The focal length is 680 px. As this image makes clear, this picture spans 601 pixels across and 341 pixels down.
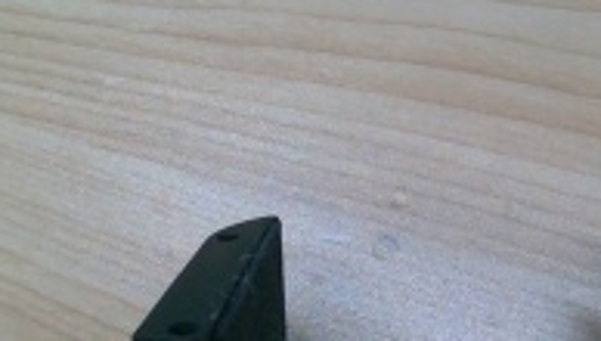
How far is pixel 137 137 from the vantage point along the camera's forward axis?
0.455 ft

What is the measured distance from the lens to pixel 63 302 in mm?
119

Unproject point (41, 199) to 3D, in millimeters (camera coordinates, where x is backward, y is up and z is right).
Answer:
(-133, -6, -47)

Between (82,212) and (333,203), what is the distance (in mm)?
46

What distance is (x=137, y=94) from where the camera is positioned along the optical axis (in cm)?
14.5

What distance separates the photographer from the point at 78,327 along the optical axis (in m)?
0.116

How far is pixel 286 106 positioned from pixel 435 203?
0.037m

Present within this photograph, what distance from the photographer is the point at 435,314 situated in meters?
0.110

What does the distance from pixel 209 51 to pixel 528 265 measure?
0.080m

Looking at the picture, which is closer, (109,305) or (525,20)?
(109,305)

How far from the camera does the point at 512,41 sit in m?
0.143

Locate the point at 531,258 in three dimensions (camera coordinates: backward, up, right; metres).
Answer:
(-0.114, -0.015, 0.041)

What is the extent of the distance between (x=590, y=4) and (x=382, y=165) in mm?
63

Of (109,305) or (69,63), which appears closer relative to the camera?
(109,305)

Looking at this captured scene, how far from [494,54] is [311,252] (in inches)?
2.33

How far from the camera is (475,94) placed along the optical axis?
0.136 m

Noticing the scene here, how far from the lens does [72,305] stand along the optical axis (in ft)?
0.390

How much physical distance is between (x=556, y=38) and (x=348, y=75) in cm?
4.5

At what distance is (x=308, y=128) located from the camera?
0.444 feet

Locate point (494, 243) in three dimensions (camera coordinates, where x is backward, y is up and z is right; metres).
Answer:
(-0.116, -0.013, 0.035)
